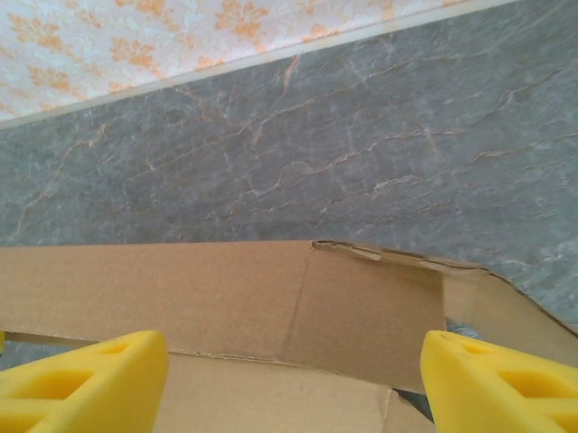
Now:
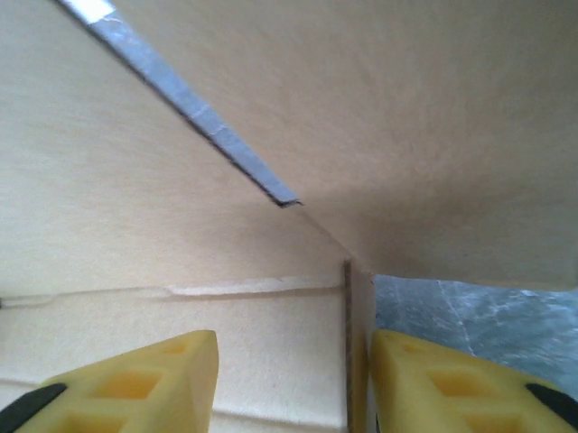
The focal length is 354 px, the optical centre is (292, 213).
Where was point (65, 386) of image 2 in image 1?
on the gripper
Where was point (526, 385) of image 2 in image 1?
on the gripper
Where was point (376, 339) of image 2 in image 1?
on the gripper
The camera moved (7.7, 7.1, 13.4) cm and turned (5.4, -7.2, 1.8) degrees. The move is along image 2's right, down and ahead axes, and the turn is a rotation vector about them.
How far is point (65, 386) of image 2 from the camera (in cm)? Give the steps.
In image 1: it moves with the camera, so can't triangulate
Depth ≈ 6.4 cm
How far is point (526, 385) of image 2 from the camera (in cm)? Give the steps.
In image 1: it moves with the camera, so can't triangulate
Depth ≈ 6.3 cm
